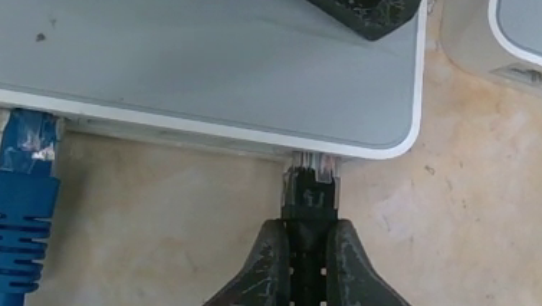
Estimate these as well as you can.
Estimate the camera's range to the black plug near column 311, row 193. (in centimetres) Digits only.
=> 13.8
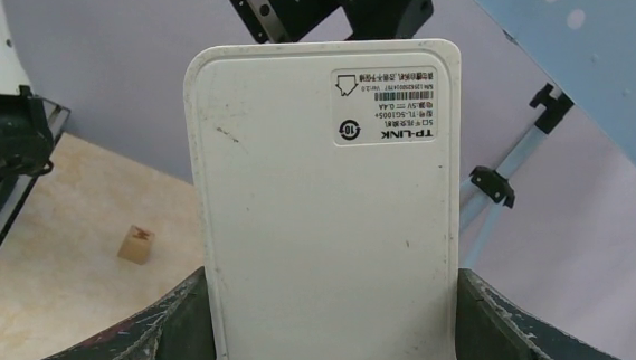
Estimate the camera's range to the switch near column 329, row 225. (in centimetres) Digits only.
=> 12.4
